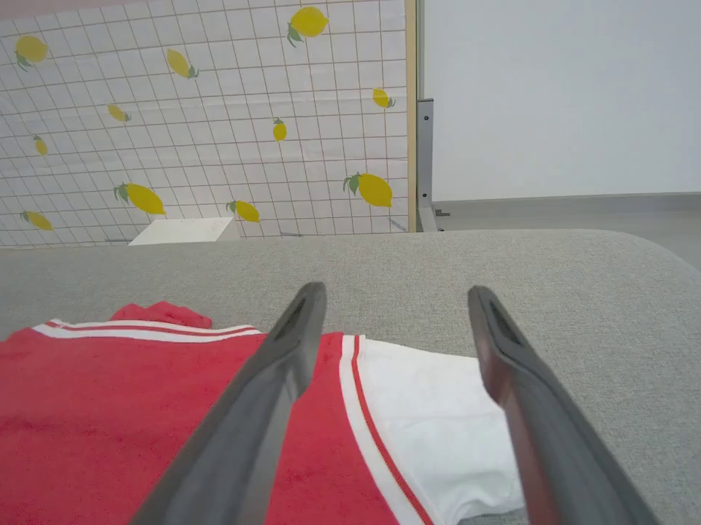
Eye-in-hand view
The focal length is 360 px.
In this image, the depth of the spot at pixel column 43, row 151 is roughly 90.8 centimeters.
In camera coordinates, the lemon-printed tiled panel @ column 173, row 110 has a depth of 81.9 centimeters.
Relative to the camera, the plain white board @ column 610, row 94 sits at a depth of 86.1 centimeters.
